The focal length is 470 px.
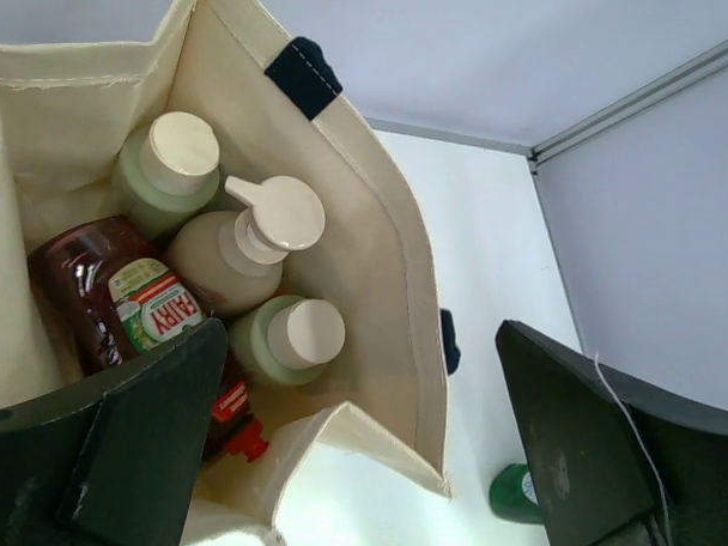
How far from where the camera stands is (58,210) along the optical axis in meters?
0.352

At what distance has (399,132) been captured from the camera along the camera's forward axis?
2.235 feet

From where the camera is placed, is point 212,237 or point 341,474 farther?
point 341,474

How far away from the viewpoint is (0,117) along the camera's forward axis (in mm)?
199

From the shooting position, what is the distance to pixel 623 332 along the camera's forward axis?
83.7 cm

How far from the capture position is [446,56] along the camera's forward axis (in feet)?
1.850

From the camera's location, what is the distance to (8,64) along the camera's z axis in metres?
0.192

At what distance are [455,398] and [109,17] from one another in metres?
0.550

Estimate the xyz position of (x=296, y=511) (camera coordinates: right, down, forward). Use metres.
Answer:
(-0.065, 0.228, 0.443)

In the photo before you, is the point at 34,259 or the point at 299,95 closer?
the point at 299,95

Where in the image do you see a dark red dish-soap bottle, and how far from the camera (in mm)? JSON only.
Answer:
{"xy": [113, 299], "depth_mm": 301}

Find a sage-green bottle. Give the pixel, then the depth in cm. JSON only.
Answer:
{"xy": [168, 170], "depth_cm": 30.1}

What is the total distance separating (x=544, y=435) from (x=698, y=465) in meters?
0.055

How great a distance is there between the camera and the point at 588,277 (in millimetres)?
882

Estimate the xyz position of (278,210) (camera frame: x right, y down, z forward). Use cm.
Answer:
(-5.2, -3.8, 28.6)

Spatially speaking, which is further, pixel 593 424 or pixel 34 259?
pixel 34 259

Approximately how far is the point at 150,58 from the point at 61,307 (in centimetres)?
16.9

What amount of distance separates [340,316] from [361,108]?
39.0 cm

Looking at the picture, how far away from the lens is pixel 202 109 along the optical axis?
321 mm
